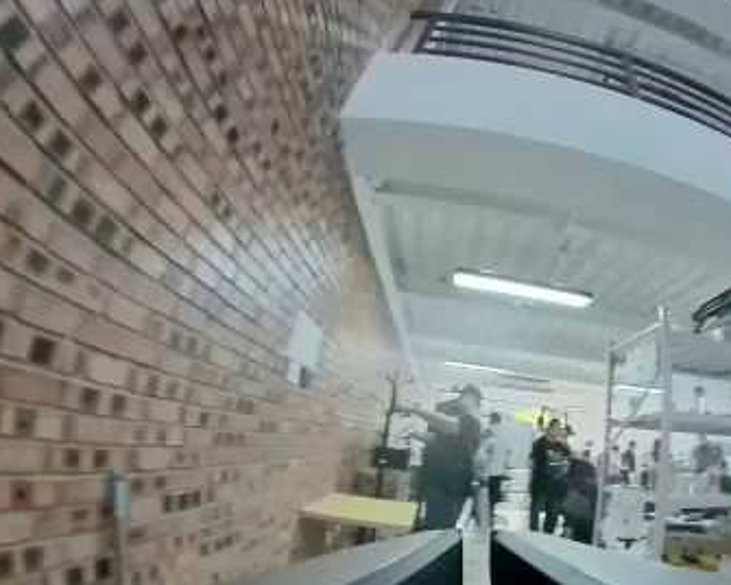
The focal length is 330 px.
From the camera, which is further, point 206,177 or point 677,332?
point 677,332

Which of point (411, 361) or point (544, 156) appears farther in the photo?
point (411, 361)

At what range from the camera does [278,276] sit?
1314 millimetres

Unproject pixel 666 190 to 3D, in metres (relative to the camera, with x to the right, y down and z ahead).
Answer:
(1.434, -0.613, 1.209)

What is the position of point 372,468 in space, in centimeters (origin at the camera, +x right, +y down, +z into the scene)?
(-1.7, 182.9, 321.7)

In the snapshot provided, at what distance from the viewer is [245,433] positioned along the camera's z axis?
1.156m

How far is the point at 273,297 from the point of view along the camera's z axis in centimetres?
130.1

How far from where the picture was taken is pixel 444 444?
2329 millimetres

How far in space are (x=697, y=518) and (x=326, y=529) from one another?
2.440 metres

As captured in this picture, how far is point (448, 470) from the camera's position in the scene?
7.357ft

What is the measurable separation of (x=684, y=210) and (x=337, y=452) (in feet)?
8.908

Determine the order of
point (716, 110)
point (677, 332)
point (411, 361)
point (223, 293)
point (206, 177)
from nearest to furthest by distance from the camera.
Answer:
1. point (206, 177)
2. point (223, 293)
3. point (677, 332)
4. point (716, 110)
5. point (411, 361)

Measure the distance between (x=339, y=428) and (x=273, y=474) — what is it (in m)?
0.958

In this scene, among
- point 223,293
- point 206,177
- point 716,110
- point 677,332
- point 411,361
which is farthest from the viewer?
point 411,361

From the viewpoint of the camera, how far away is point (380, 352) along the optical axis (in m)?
3.360

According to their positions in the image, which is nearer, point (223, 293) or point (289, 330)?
point (223, 293)

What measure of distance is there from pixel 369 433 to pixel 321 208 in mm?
2504

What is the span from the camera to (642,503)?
993mm

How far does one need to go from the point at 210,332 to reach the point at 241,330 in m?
0.148

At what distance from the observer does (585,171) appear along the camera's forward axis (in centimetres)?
134.4

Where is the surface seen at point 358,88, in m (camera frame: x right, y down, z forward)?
(-0.082, -1.017, 1.630)

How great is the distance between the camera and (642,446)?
1.330 meters

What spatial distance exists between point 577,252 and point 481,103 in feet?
5.508
